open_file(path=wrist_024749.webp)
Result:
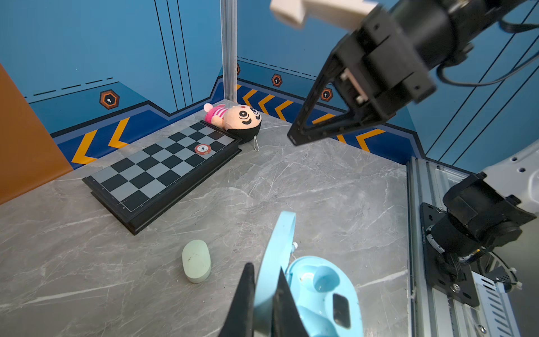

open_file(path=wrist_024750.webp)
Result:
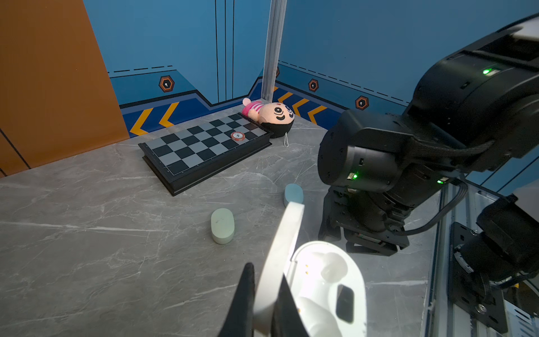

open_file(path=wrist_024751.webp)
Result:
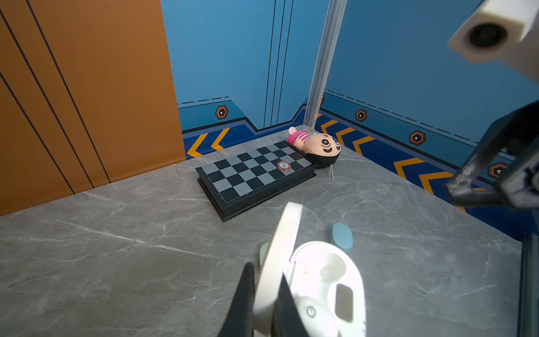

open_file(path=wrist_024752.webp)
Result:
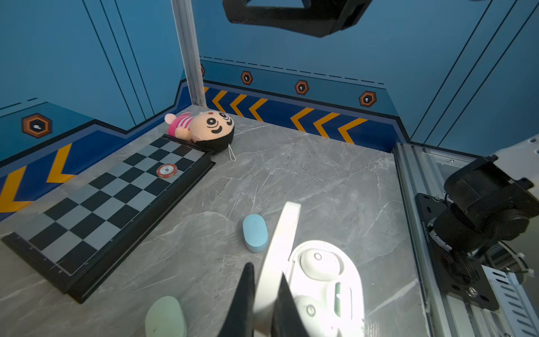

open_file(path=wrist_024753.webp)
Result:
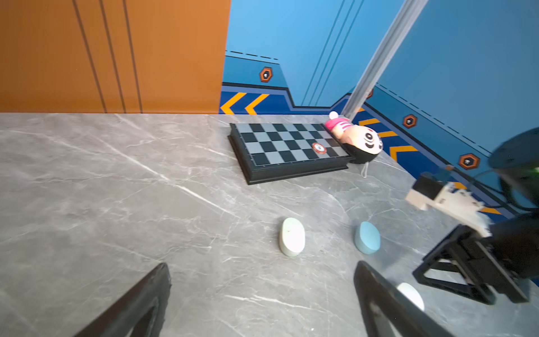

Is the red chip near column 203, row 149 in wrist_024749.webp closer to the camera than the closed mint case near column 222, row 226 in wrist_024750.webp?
no
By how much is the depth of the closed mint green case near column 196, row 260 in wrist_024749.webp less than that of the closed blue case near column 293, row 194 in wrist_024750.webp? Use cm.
11.3 cm
